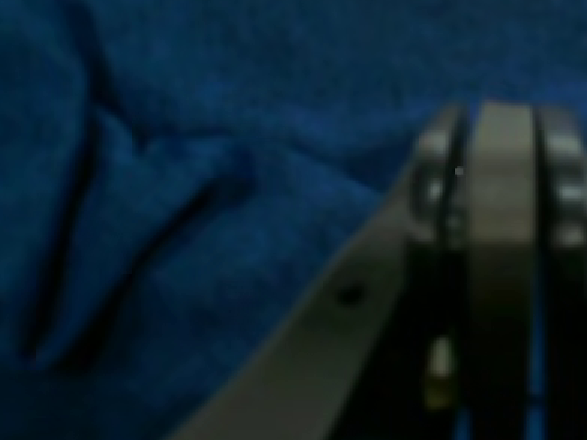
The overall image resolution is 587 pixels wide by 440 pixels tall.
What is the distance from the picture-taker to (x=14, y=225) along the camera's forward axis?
0.206 meters

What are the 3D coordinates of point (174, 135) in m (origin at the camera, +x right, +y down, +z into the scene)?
(-0.025, -0.019, 0.201)

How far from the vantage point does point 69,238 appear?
20.2cm

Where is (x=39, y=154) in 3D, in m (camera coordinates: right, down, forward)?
(-0.053, -0.014, 0.204)

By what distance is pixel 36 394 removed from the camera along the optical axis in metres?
0.210

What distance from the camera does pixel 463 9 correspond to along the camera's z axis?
18.4 centimetres

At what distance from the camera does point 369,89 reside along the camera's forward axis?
0.626 ft

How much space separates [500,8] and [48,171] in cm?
10.7

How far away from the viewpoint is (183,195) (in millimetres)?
196

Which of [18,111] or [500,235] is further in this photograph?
[18,111]

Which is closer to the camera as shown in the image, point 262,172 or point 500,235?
point 500,235

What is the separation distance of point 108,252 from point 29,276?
1.9cm

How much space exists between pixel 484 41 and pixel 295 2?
43 millimetres

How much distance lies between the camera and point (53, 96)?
204 mm

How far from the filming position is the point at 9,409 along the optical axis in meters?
0.213

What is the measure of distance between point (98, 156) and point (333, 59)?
5.7 cm

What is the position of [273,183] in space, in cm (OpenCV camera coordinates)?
(-0.3, -0.8, 19.4)

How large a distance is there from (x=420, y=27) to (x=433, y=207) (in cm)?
10.2

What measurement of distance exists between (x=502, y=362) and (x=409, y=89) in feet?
0.368

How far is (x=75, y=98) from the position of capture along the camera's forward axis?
0.201 m
